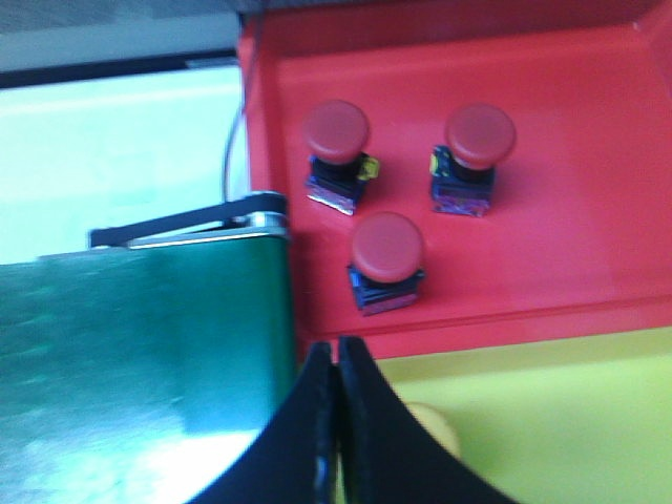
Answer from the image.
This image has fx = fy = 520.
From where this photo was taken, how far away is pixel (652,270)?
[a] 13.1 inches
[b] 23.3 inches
a

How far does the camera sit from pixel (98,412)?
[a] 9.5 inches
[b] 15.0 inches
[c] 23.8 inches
a

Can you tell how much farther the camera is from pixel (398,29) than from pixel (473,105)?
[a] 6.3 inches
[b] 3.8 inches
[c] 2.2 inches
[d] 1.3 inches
b

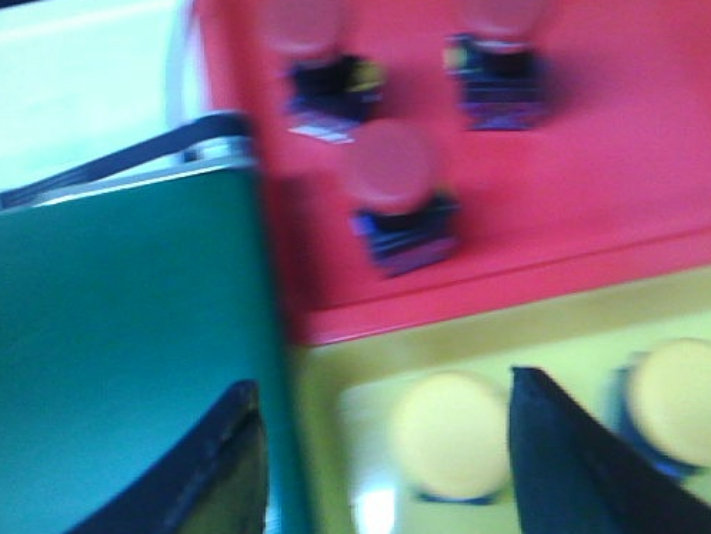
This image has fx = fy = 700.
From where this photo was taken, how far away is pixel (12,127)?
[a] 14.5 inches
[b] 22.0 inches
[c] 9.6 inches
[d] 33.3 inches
a

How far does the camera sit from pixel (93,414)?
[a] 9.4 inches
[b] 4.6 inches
a

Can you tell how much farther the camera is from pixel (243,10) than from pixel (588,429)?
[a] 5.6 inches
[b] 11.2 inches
b

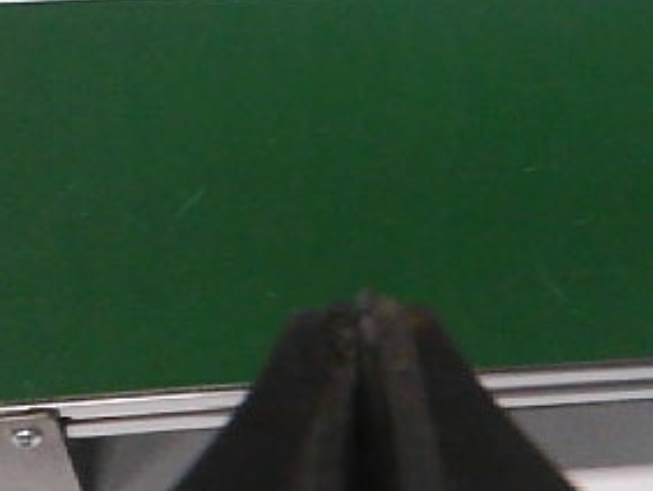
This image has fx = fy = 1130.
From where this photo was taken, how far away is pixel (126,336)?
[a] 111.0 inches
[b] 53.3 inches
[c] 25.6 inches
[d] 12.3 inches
d

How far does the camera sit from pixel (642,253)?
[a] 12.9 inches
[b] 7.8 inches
a

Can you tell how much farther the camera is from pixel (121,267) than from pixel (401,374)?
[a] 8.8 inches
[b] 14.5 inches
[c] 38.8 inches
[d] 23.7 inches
a

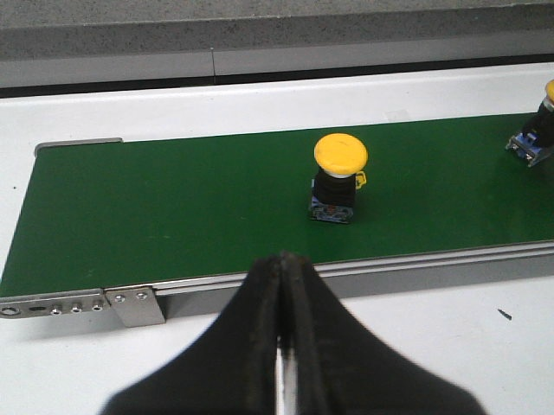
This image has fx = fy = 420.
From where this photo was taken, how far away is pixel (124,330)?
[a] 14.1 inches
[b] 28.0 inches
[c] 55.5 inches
a

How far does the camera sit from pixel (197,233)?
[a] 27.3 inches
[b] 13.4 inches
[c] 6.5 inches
b

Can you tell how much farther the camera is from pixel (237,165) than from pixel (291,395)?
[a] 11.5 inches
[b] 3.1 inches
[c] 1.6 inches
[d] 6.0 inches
a

